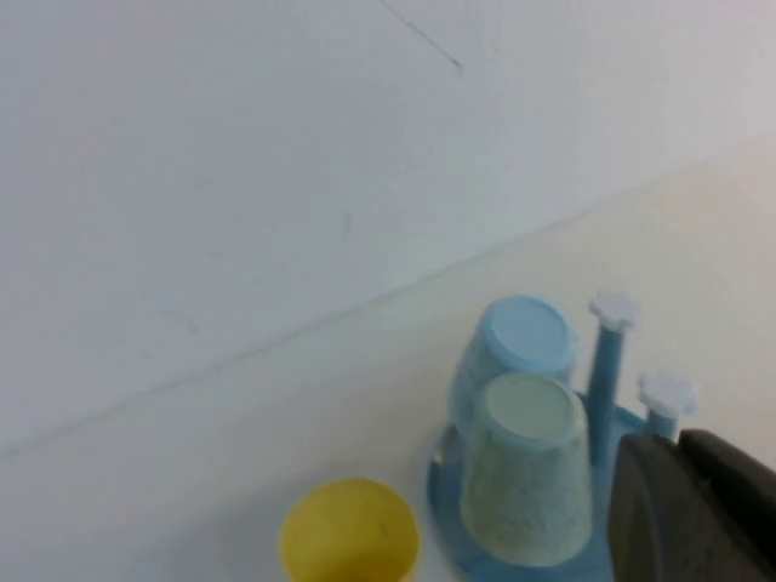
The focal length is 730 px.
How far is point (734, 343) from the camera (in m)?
0.629
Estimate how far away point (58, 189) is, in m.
0.485
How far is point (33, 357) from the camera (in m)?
0.547
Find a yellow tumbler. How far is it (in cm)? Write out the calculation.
Location: (352, 532)
Edges: (281, 529), (417, 529)
Apparent size = 417 - 281 = 136 px
Physical size ~ 7.9 cm
Depth = focal length * physical size / apparent size = 730 * 7.9 / 136 = 42.4 cm
